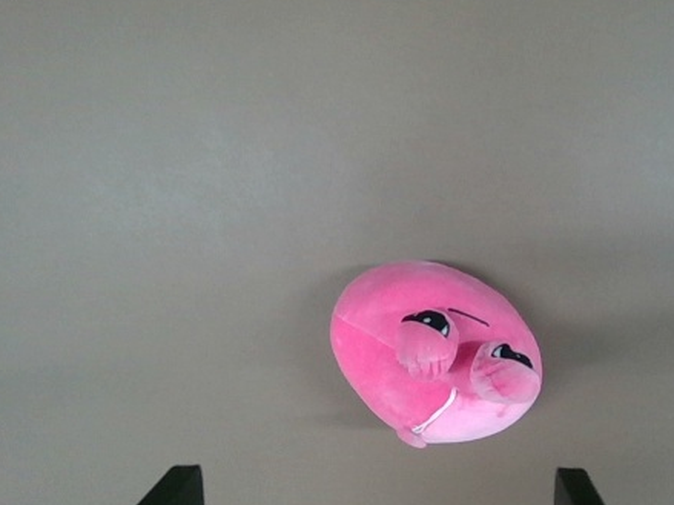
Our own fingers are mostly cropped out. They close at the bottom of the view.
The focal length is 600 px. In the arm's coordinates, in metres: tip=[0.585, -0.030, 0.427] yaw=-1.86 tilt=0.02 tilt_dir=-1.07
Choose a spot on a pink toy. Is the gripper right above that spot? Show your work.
Pink toy: at (433, 347)
Spot straight below the gripper: (396, 343)
Error right in the image ~ 0.026 m
Error up in the image ~ -0.002 m
Image right, in the arm's axes = (cos(yaw), sin(yaw)) = (cos(-1.86), sin(-1.86)) = (-0.285, -0.958)
Image up, in the arm's axes = (-sin(yaw), cos(yaw)) = (0.958, -0.285)
Move = error right * image right + error up * image up = 0.026 * (-0.285, -0.958) + (-0.002) * (0.958, -0.285) = (-0.009, -0.024) m
New position = tip + move = (0.585, -0.030) + (-0.009, -0.024) = (0.576, -0.054) m
Length of the move = sqrt((-0.009)**2 + (-0.024)**2) = 0.026 m
Lined up (within 0.02 m)? 0.026 >= 0.02, so no
